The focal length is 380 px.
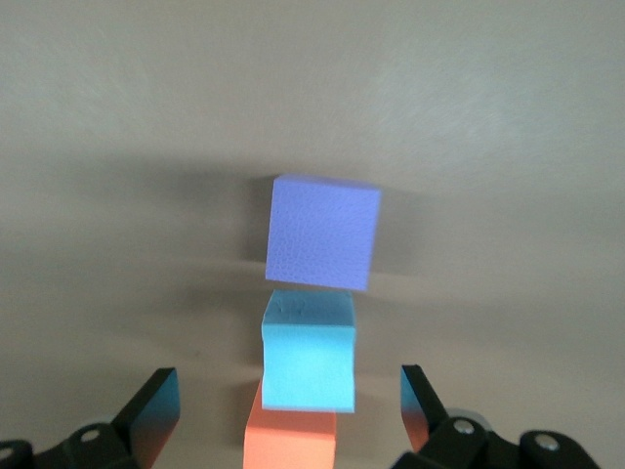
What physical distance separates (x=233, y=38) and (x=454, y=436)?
256mm

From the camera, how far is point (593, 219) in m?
0.27

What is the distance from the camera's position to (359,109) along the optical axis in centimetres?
25.9

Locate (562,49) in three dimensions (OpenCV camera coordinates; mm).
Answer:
(161, -122, 245)

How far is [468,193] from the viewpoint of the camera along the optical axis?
270mm

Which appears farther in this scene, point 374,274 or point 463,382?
point 463,382

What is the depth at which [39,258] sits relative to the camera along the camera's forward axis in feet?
0.97

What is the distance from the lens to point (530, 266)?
0.28 meters

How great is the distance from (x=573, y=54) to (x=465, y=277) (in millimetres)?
165

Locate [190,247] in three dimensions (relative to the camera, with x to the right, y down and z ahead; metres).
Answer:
(-0.095, 0.009, 0.288)

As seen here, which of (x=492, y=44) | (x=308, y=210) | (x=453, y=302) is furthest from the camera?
(x=453, y=302)

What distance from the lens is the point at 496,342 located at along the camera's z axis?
29.8 centimetres

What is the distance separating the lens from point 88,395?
325mm

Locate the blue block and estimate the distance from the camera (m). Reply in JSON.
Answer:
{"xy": [308, 362], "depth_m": 0.222}

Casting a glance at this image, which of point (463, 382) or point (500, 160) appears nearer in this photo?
point (500, 160)

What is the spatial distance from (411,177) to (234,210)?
131mm

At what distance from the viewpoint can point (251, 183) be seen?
274 mm

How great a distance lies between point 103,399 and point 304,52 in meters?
0.33

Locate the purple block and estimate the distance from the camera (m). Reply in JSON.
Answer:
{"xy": [322, 233], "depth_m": 0.221}
